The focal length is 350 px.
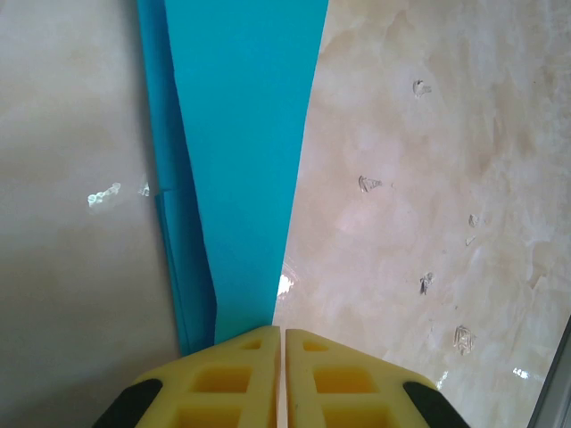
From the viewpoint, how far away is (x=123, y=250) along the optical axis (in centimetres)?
7.4

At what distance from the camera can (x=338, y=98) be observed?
0.375 ft

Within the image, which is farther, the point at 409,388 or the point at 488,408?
the point at 488,408

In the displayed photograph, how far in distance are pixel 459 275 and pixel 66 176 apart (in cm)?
16.2

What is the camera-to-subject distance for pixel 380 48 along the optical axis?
12.8 centimetres

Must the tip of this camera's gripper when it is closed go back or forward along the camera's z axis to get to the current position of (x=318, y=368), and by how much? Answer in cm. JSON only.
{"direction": "back", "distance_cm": 2.4}

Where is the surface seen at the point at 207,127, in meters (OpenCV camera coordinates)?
(-0.017, -0.021, 0.082)

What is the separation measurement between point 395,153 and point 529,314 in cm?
16.5

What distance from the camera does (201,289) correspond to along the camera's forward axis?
0.272 ft

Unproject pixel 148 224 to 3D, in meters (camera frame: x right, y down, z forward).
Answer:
(-0.029, 0.002, 0.077)

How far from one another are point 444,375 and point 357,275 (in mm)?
77

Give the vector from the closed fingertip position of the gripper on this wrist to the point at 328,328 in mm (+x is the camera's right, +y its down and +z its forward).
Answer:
(15, 1, 17)

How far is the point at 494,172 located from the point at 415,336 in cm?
10.6

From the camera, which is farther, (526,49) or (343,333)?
(526,49)

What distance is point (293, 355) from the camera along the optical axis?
0.074 m

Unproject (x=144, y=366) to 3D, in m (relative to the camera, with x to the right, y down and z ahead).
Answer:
(-0.030, 0.033, 0.076)

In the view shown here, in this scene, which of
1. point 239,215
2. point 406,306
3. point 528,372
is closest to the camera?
point 239,215

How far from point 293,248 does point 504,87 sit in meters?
0.177

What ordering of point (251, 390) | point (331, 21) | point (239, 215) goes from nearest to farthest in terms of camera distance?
point (251, 390) → point (239, 215) → point (331, 21)

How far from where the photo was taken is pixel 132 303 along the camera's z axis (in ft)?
0.246

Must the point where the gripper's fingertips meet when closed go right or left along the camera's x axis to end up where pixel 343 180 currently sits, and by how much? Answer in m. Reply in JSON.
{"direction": "right", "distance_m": 0.020}

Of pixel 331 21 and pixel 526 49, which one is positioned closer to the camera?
pixel 331 21

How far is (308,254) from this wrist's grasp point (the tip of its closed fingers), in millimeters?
27

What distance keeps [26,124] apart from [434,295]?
0.150 metres

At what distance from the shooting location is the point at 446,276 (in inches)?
6.12

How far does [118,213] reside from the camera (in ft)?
0.240

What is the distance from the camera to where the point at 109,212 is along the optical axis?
2.84 inches
